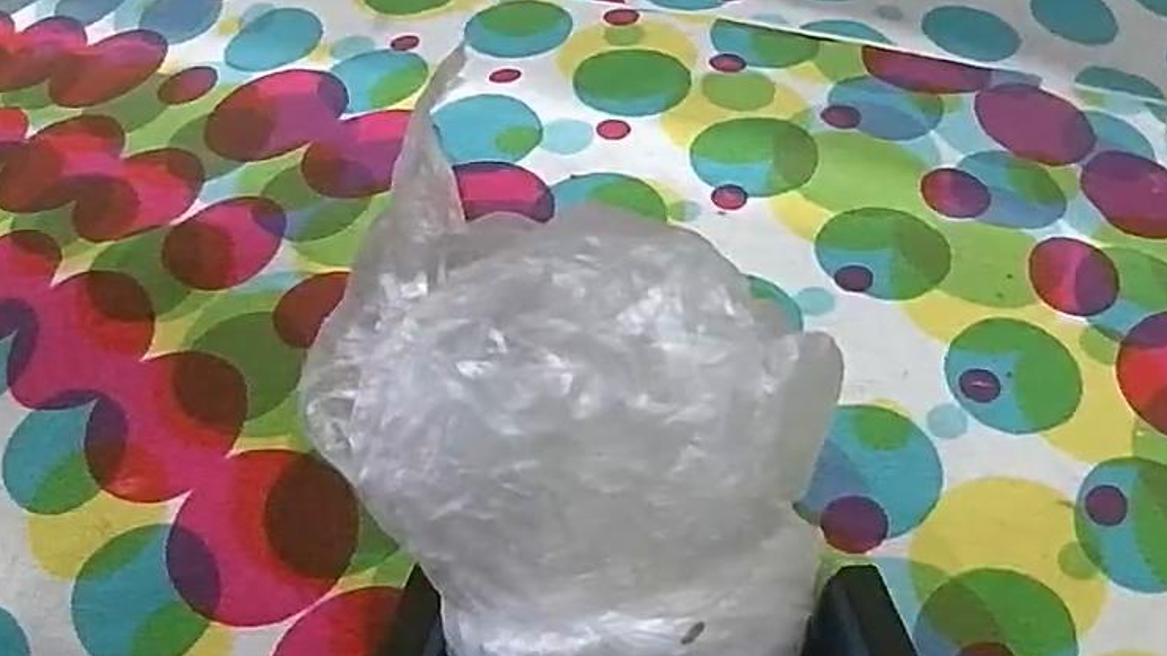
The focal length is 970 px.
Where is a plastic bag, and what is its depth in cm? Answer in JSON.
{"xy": [573, 411], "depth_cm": 9.0}
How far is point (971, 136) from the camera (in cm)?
19.4
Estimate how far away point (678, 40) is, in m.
0.213
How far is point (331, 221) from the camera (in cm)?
17.5
